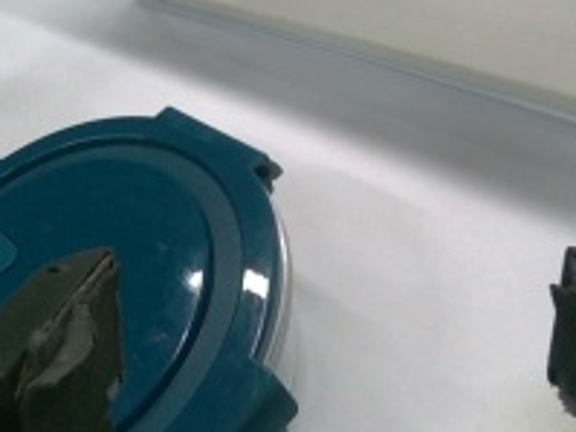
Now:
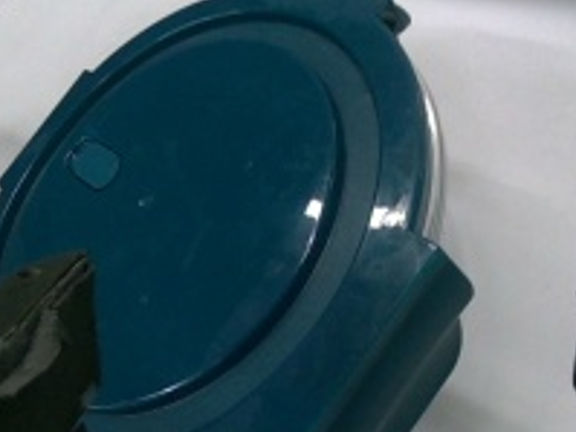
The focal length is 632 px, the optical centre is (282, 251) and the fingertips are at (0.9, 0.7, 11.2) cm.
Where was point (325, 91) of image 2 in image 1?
[203, 226]
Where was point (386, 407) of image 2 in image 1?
out of view
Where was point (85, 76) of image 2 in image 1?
out of view
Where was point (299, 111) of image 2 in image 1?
[180, 239]
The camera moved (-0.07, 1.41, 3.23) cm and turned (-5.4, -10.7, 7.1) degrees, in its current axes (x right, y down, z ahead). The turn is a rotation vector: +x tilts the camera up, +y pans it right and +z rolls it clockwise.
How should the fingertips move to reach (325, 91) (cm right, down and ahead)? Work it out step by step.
Same point in image 1: (203, 226)
Lens distortion: small
With the camera's turn undone = (203, 226) rotated by (5.4, 10.7, -7.1) degrees = (315, 169)
Disparity in y = 169 - 91 = 78 px
Pixels from centre = 169 - 251 = -82 px
Depth = (focal length × move down - pixels from centre × move ahead) / disparity = (632 × 1.41 - (-82) × 3.23) / 78 = (891.12 - (-264.86)) / 78 = 1155.98 / 78 = 14.8 cm
Right of the camera = (x - centre x) × depth / focal length = (325 - 282) × 14.8 / 632 = 1.0 cm
Down from the camera = (y - centre y) × depth / focal length = (91 - 251) × 14.8 / 632 = -3.7 cm
Offset = (right, down, depth) - fingertips = (1.0, -3.7, 14.8) - (0.9, 0.7, 11.2) = (0.1, -4.4, 3.6) cm
Is that point where the fingertips would close? no
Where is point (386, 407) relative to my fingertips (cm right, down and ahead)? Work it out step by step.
Same point in image 1: out of view, so can't triangulate
Estimated depth ≈ 12.1 cm
Right of the camera = (x - centre x) × depth / focal length = (386 - 282) × 12.1 / 632 = 2.0 cm
Down from the camera = (y - centre y) × depth / focal length = (407 - 251) × 12.1 / 632 = 3.0 cm
Offset = (right, down, depth) - fingertips = (2.0, 3.0, 12.1) - (0.9, 0.7, 11.2) = (1.1, 2.3, 0.9) cm
Is that point where the fingertips would close? no
